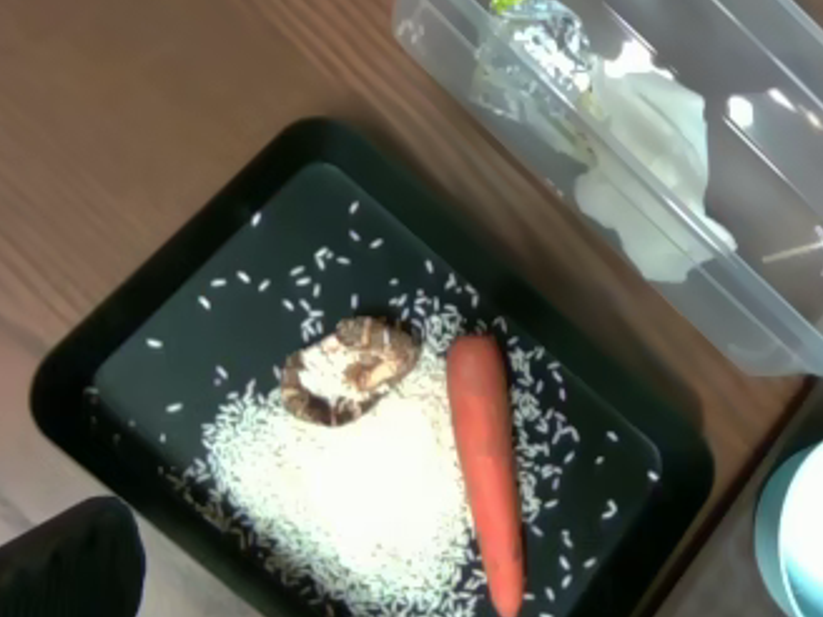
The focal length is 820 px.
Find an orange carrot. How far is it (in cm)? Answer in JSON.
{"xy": [480, 400], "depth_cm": 38.8}
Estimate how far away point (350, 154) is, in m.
0.419
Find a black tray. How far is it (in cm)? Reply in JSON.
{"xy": [111, 379], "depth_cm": 37.0}
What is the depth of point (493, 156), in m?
0.451
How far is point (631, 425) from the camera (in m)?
0.434
